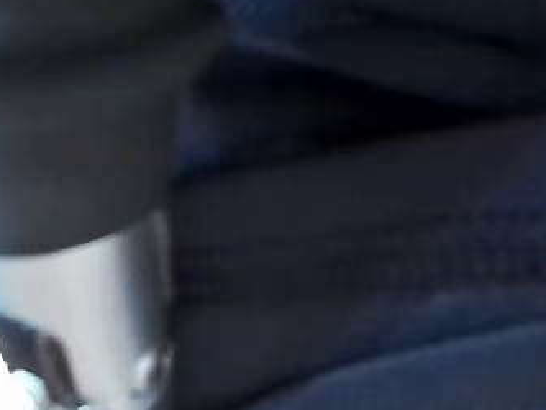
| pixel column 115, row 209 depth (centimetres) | 9 |
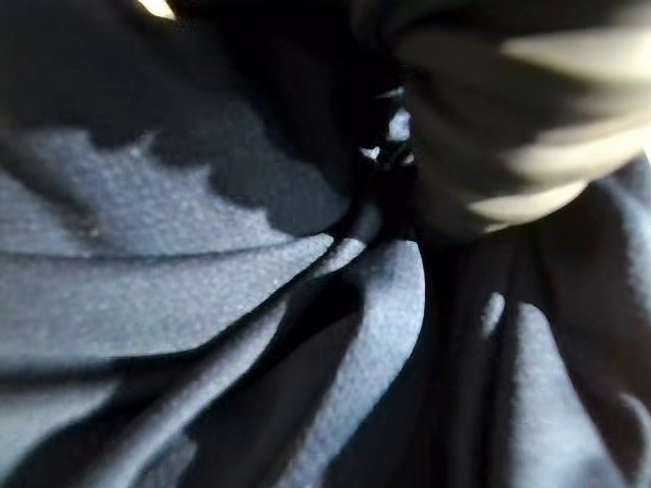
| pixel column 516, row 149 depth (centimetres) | 6 |
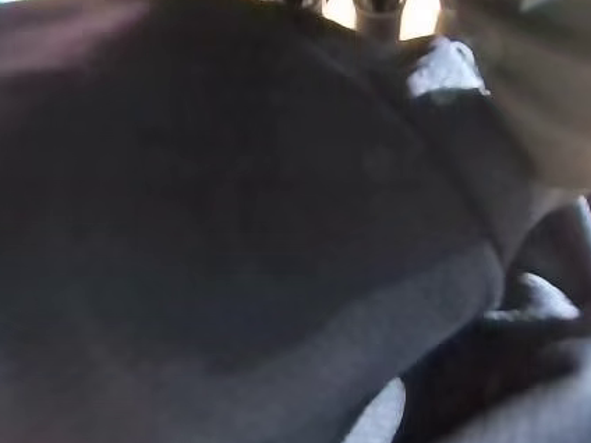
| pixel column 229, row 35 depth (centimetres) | 8 |
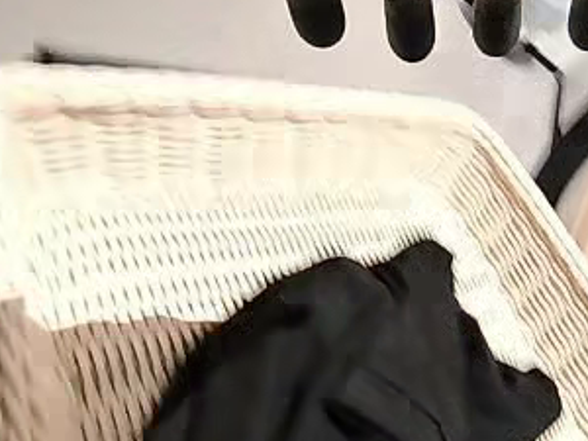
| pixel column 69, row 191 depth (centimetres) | 31 |
